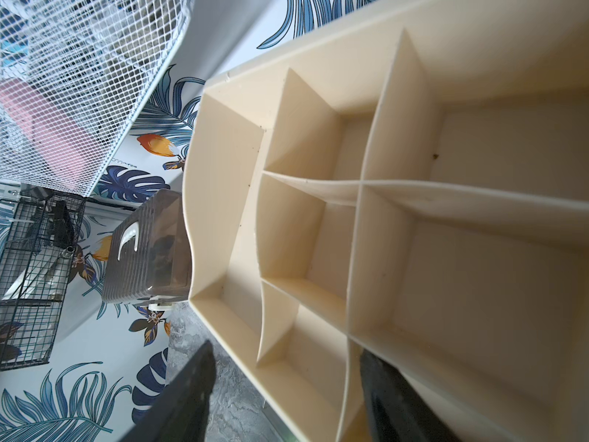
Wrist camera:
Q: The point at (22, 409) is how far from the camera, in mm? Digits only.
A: 555
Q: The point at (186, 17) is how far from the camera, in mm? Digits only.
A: 181
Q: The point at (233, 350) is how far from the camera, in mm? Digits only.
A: 164
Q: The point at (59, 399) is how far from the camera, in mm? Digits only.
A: 601
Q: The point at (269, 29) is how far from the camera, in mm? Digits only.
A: 328
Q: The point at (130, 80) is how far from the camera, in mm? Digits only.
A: 212
